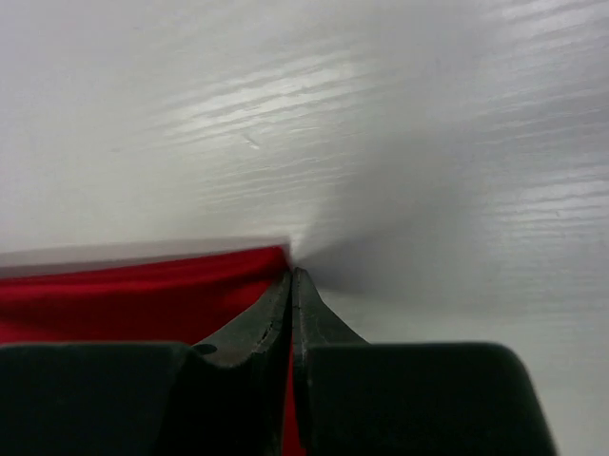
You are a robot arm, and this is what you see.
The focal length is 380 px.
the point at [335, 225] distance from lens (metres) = 0.138
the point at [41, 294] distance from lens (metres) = 0.192
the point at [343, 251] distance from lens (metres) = 0.141
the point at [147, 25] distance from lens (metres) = 0.128
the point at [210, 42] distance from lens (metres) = 0.124
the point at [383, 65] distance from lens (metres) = 0.113
